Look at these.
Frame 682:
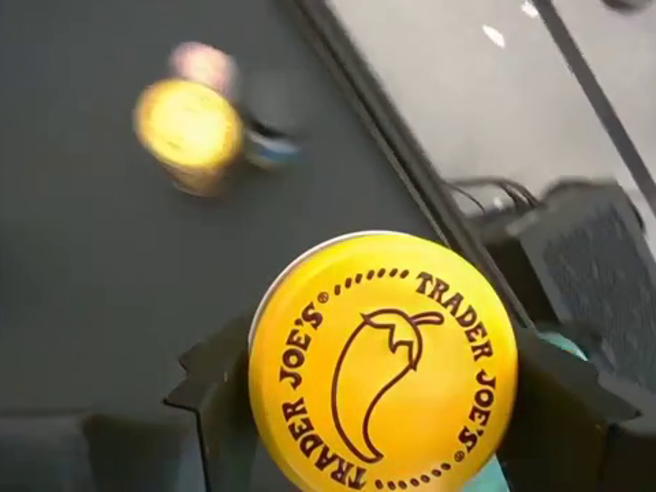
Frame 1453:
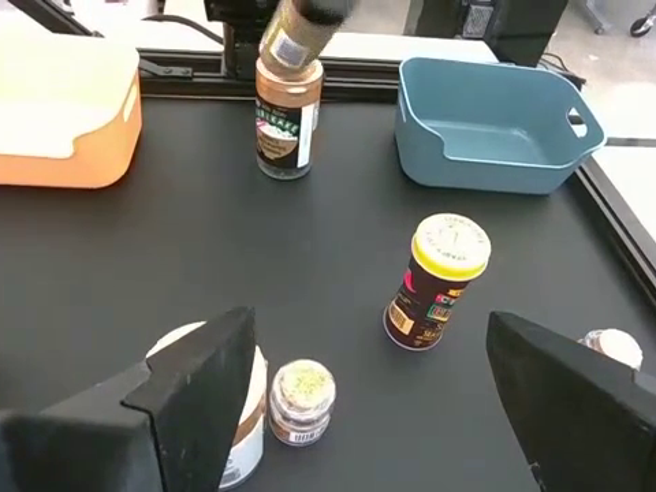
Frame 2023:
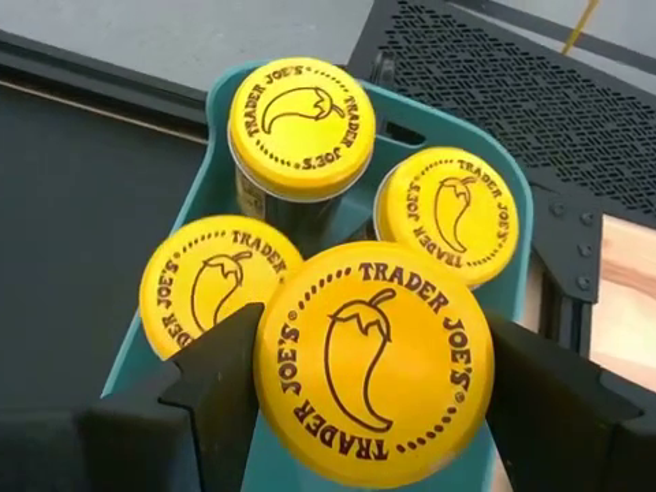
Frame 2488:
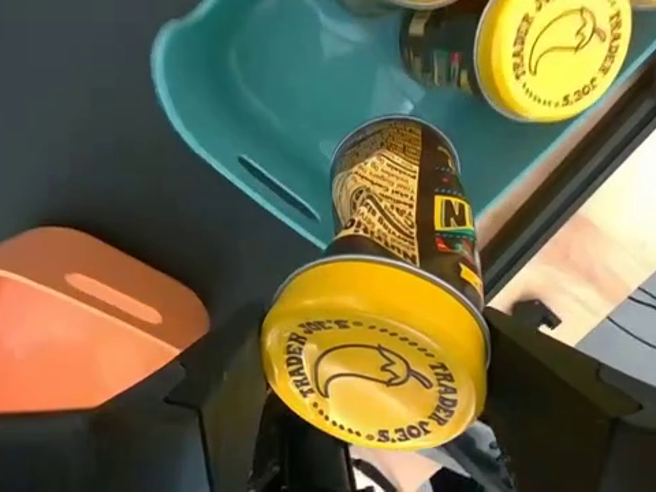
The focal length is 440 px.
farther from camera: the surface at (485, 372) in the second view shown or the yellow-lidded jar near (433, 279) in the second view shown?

The surface at (485, 372) in the second view shown, by depth.

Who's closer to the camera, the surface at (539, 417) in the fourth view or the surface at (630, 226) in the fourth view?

The surface at (539, 417) in the fourth view is nearer.

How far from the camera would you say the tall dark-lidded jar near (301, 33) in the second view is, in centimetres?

That's 32.5 cm.

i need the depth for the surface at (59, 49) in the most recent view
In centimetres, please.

Maybe 21.9 cm.

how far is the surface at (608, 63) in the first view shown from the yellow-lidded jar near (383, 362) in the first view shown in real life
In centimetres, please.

Best guess: 187.4 cm.

